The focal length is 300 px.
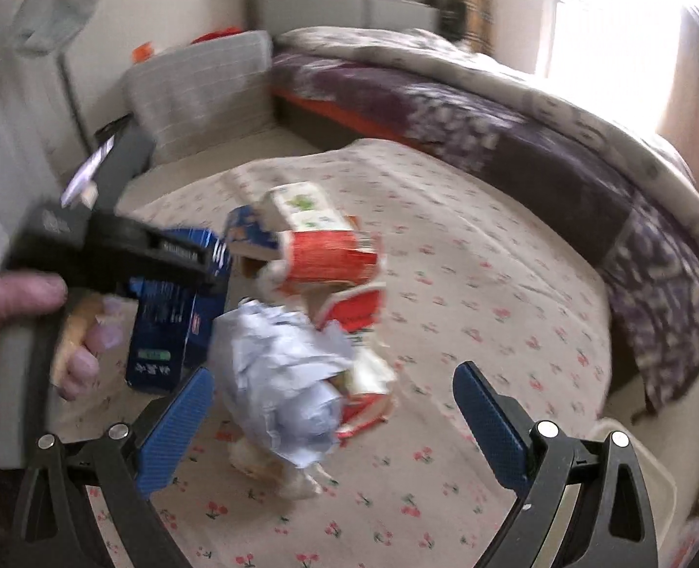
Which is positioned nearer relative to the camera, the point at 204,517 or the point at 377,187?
the point at 204,517

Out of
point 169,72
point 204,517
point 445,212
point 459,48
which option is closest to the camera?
point 204,517

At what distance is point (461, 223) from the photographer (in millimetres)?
355

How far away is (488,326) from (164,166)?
4.641ft

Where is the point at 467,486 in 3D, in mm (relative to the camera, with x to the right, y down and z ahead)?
(90, 150, 173)

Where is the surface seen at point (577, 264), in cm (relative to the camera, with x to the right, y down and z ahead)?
(32.0, -2.8, 33.0)

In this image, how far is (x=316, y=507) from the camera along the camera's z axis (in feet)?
0.547

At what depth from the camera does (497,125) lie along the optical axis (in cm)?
44.6

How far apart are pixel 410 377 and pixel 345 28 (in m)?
1.876

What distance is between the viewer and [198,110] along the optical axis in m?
1.036

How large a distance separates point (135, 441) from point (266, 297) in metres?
0.208

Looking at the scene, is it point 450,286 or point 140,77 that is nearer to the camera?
point 450,286

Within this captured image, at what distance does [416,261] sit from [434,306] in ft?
0.199

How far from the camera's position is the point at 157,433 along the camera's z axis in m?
0.064

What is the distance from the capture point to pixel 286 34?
119.7 centimetres

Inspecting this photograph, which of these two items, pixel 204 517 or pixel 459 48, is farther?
pixel 459 48

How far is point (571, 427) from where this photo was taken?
190 mm

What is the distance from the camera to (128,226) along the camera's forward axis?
0.403 ft

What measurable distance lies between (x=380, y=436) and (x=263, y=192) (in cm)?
35.1

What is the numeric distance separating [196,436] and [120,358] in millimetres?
125

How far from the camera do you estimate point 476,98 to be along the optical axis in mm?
552

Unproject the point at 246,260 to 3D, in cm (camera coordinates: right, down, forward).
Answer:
(-11.3, -2.6, 31.7)

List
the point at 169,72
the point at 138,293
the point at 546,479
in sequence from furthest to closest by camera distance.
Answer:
the point at 169,72, the point at 138,293, the point at 546,479
